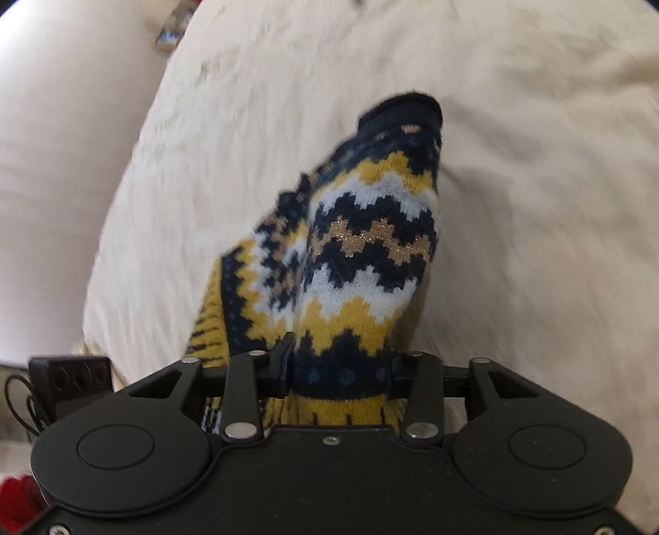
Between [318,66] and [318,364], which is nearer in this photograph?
[318,364]

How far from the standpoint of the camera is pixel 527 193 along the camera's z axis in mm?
135

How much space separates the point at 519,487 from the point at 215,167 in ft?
1.329

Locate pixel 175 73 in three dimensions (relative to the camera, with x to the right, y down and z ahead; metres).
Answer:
(-0.416, -0.518, 0.596)

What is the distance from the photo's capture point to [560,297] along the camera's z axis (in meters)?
0.118

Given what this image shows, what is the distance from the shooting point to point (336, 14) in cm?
25.7

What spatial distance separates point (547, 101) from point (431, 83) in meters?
0.085

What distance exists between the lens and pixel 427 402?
2.65 inches

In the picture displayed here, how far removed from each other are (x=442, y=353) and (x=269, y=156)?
24.0 centimetres

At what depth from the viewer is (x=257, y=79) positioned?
13.05 inches

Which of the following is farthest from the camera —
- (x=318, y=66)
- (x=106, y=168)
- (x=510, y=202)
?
(x=106, y=168)

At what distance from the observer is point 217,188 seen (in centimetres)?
34.2

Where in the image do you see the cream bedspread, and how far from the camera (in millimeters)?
(536,205), 131 millimeters

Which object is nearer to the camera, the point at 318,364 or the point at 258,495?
the point at 258,495

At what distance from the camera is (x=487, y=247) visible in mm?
147

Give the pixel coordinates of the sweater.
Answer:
(363,264)

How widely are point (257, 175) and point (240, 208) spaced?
3.8cm

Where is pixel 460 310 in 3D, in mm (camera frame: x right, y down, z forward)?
(67, 21, 153)

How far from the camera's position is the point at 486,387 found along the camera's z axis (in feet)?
0.234
